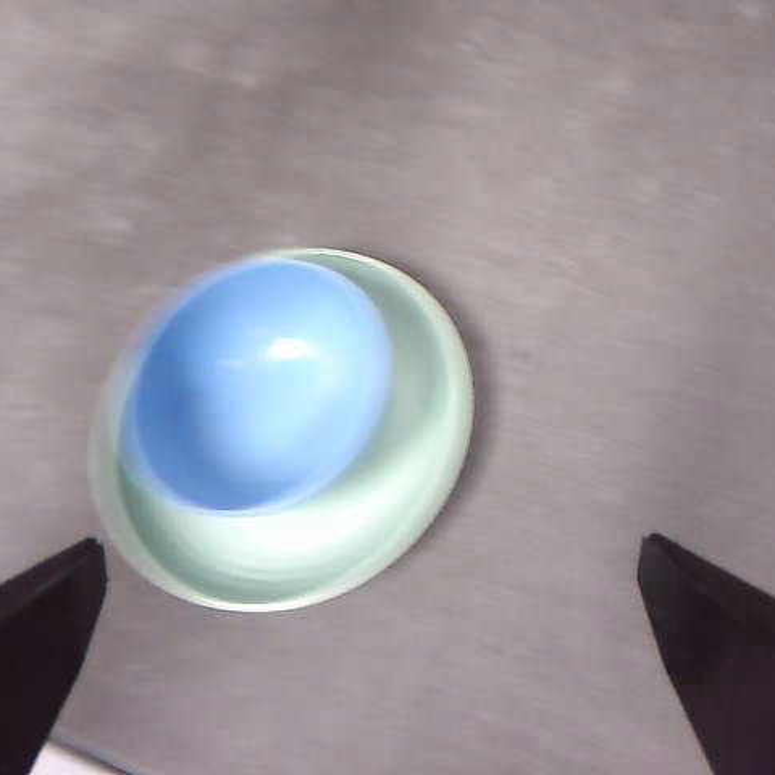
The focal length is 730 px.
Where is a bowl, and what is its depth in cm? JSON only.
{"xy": [263, 386], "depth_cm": 41.4}
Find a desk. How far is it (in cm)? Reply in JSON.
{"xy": [617, 194], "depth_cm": 40.8}
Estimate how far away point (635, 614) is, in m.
0.326
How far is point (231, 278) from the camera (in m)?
0.392
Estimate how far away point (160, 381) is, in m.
0.391
